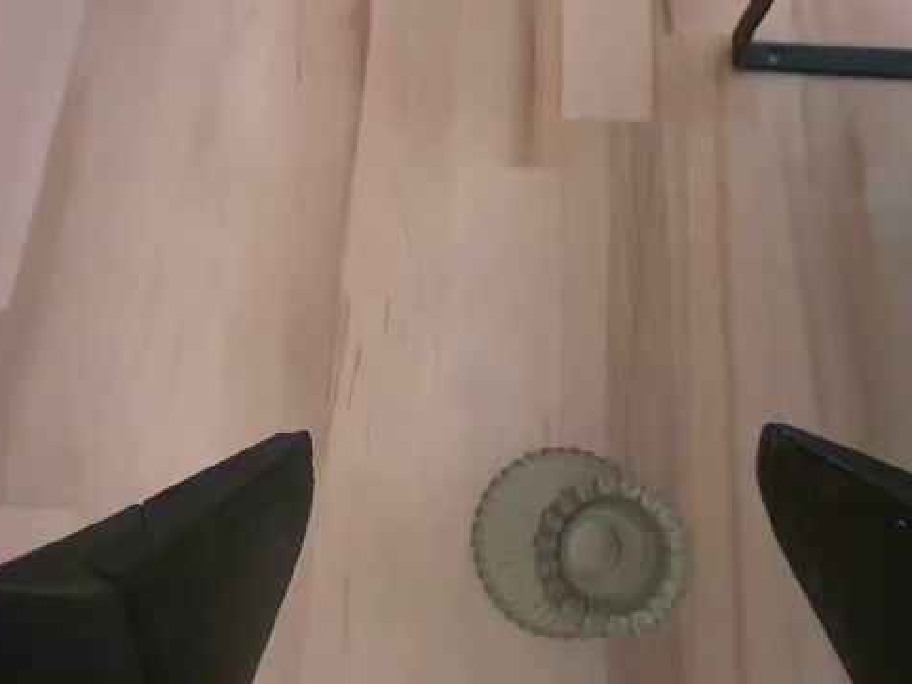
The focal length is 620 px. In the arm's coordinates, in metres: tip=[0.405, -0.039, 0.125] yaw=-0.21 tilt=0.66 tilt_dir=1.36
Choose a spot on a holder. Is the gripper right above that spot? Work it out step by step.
Holder: at (578, 544)
Going straight down, the gripper lands at: (509, 497)
Error right in the image ≈ 0.013 m
Error up in the image ≈ -0.017 m
Image right, in the arm's axes = (cos(yaw), sin(yaw)) = (cos(-0.21), sin(-0.21)) = (0.978, -0.208)
Image up, in the arm's axes = (-sin(yaw), cos(yaw)) = (0.208, 0.978)
Move = error right · image right + error up · image up = 0.013 · (0.978, -0.208) + (-0.017) · (0.208, 0.978) = (0.009, -0.019) m
Goal = tip + move = (0.405, -0.039) + (0.009, -0.019) = (0.414, -0.058) m
Distance to move = √(0.009² + (-0.019)²) = 0.021 m
Lined up (within 0.02 m)? 0.021 ≥ 0.02, so no
